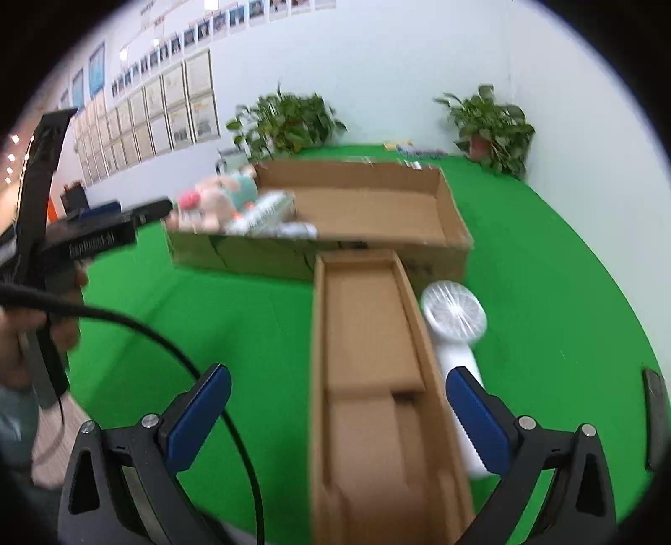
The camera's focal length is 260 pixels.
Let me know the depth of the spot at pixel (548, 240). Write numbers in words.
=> Thirty-nine centimetres.
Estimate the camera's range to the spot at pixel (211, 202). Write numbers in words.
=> Thirty-two centimetres.
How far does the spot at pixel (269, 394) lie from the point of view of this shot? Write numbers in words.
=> Twenty centimetres.
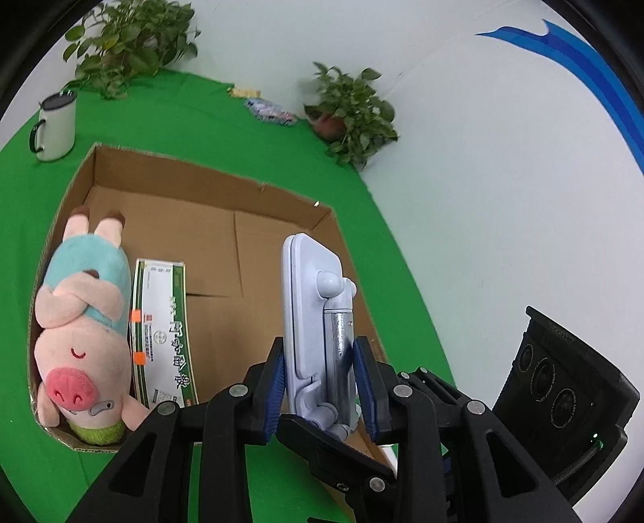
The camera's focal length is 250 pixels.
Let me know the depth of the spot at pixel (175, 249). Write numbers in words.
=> Thirty-four centimetres.
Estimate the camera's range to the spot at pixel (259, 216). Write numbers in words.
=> Forty-nine centimetres.
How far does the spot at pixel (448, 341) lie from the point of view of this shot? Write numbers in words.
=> Seventy-two centimetres.
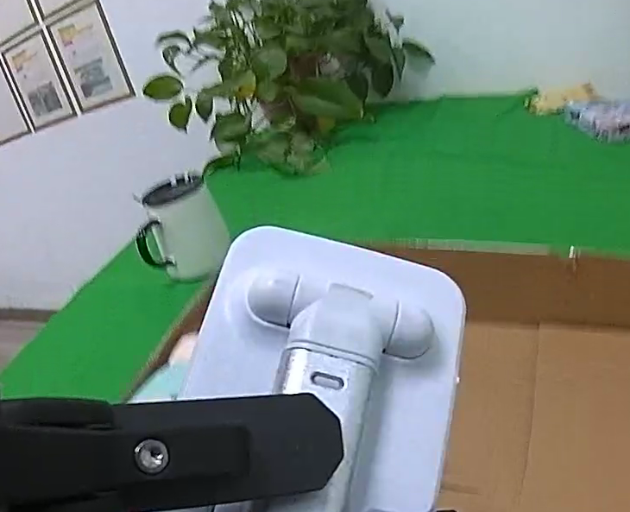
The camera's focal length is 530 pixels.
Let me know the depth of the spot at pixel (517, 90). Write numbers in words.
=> One hundred centimetres.
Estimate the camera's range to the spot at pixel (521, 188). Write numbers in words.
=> Sixty-three centimetres.
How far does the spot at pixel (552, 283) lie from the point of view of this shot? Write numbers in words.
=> Thirty-eight centimetres.
